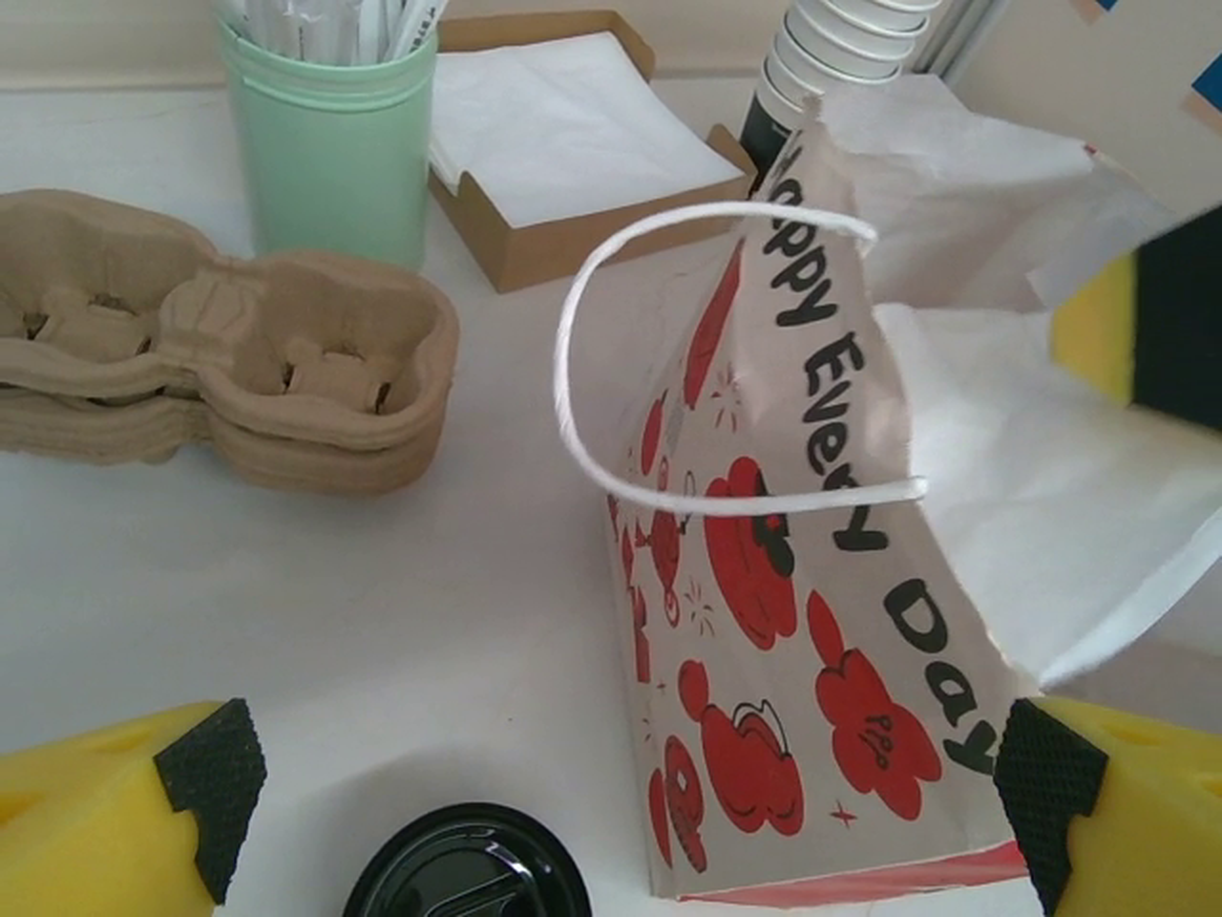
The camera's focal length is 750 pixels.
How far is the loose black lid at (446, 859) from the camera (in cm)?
27.8
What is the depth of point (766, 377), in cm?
21.3
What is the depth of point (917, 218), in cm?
27.3
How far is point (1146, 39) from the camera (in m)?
0.68
